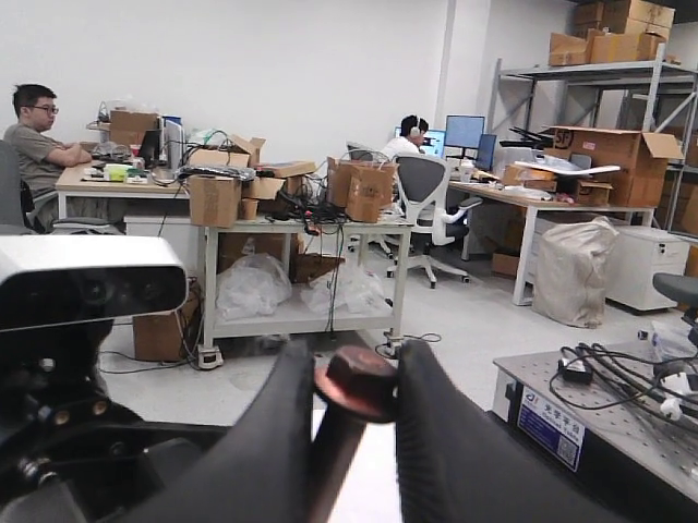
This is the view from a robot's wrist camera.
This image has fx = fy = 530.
Estimate how far from the lens pixel x=684, y=70 is. -> 4.14 metres
Along the viewing direction, how far away is pixel x=422, y=165? -> 3.60 metres
Compare the depth of pixel x=668, y=214 and pixel x=120, y=501; which is closer to the camera? -> pixel x=120, y=501
Depth of pixel x=265, y=125 from the viewer? -> 4.22 metres
In three-dimensional space, how far apart are pixel x=356, y=105 and pixel x=422, y=165? -> 1.21 metres
How far is pixel x=277, y=382 from pixel x=684, y=70? -> 4.97 metres
Could you tell me how far apart pixel x=668, y=214 and pixel x=120, y=501 really are? -> 4.80 metres
